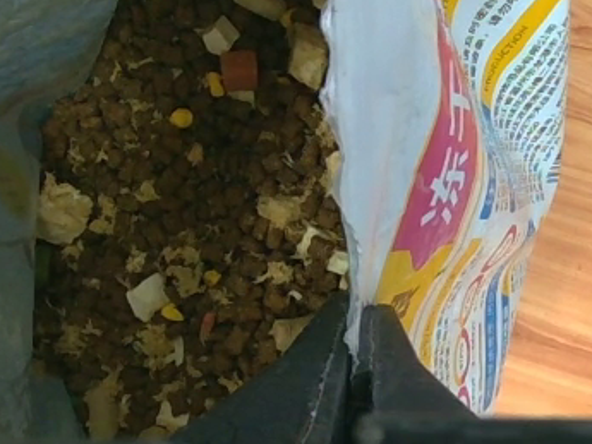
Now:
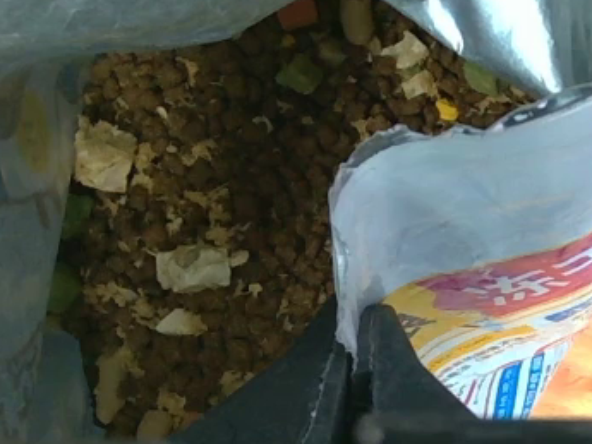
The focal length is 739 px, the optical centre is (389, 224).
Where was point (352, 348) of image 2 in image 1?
on the gripper
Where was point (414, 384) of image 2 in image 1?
on the gripper
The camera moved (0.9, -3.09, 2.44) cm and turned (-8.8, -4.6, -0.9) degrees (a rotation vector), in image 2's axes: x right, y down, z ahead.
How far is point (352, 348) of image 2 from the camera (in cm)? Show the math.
Match in image 1: it moves with the camera, so can't triangulate
Depth by eye ≈ 11.5 cm
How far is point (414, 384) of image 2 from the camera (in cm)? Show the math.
Match in image 1: it moves with the camera, so can't triangulate
Depth by eye ≈ 9.7 cm
